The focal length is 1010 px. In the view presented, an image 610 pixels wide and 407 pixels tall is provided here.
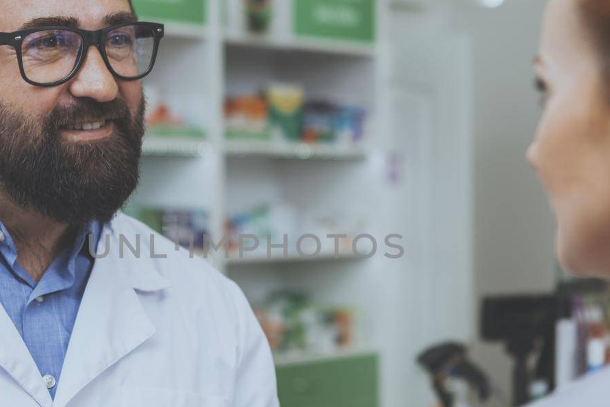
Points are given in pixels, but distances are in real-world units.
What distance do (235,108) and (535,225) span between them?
274 cm

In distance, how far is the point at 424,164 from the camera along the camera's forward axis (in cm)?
524

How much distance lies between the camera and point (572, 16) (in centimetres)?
75

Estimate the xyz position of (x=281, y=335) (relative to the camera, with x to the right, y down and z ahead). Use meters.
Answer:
(-0.10, 0.56, 4.27)

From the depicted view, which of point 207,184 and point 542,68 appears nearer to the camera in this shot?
point 542,68

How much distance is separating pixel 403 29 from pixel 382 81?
3.32ft

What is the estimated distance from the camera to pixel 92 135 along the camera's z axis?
1420 millimetres

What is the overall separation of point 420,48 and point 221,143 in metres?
1.61

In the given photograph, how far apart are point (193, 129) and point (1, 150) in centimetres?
251

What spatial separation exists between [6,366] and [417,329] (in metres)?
4.19

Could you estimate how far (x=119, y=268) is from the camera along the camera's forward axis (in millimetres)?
1468

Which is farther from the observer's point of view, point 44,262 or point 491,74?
point 491,74

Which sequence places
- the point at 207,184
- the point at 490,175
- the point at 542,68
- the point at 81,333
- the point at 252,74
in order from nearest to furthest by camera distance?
the point at 542,68 < the point at 81,333 < the point at 207,184 < the point at 252,74 < the point at 490,175

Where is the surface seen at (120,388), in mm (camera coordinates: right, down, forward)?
(-248, 249, 1338)

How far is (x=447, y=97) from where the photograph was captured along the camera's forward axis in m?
5.08

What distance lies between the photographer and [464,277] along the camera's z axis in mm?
5185

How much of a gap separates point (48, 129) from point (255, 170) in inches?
135

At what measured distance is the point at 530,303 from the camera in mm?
3219

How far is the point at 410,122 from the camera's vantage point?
5203mm

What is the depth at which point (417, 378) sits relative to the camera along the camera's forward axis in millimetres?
5201

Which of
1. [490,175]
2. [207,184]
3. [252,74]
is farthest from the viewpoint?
[490,175]

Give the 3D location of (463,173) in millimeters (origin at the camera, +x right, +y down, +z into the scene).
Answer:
(787, -150, 5106)

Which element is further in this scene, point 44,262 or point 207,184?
point 207,184
